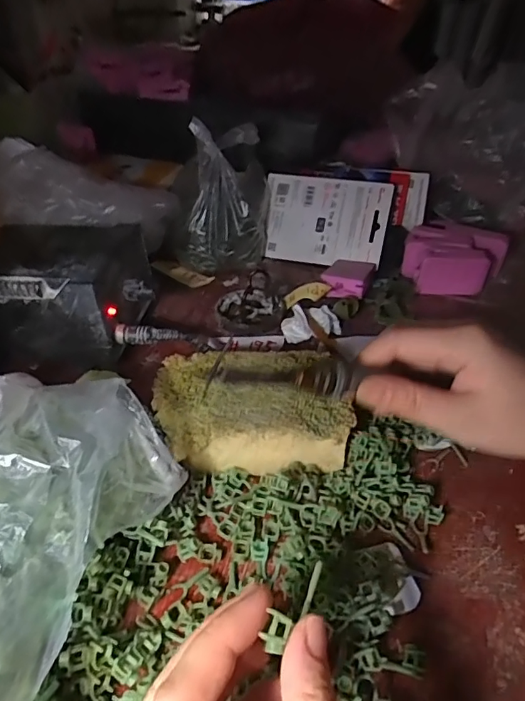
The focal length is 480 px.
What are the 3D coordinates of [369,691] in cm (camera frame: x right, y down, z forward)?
(5.2, 16.5, 23.5)

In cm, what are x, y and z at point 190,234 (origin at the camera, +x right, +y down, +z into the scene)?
(-8.1, -13.0, 54.3)

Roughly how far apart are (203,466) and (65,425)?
10.4 centimetres

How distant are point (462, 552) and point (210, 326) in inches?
11.69

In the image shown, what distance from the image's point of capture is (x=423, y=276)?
1.768 feet

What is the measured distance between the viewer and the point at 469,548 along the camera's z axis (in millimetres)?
310

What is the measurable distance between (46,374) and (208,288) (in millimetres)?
202

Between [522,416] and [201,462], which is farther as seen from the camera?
[201,462]

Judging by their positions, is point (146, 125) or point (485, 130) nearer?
point (485, 130)

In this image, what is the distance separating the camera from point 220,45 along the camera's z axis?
0.95 meters

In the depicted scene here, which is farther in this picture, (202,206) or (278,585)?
(202,206)

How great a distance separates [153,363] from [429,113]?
0.51m

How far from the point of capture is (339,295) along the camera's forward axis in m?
0.52

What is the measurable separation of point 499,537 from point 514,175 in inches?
20.81

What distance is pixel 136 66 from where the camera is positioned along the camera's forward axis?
632 mm

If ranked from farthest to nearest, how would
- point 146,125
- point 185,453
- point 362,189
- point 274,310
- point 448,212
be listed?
point 146,125 → point 448,212 → point 362,189 → point 274,310 → point 185,453

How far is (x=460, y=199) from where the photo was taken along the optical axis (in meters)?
0.66

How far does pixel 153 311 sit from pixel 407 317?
260 millimetres

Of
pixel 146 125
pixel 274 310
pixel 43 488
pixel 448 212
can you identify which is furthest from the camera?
pixel 146 125

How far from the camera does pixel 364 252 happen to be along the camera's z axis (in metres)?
0.57

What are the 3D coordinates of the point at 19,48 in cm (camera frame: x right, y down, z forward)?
(-71.6, -88.8, 142.4)

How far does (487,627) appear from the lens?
0.895 feet

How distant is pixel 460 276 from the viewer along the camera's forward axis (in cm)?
53.9
